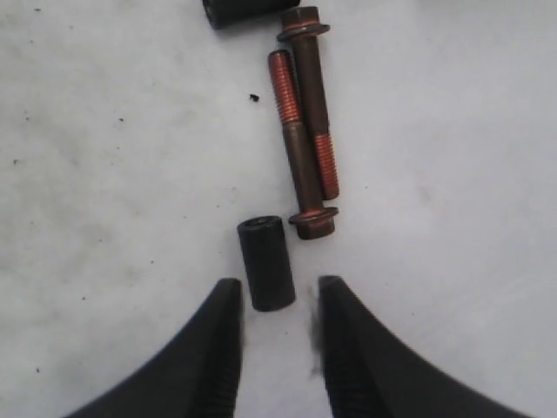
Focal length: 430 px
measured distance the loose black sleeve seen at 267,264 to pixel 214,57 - 0.08 m
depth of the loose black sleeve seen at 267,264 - 0.16 m
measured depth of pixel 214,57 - 0.16 m
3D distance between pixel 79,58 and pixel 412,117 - 0.14 m
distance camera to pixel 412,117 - 0.19 m
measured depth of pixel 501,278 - 0.21 m
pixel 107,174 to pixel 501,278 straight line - 0.18 m
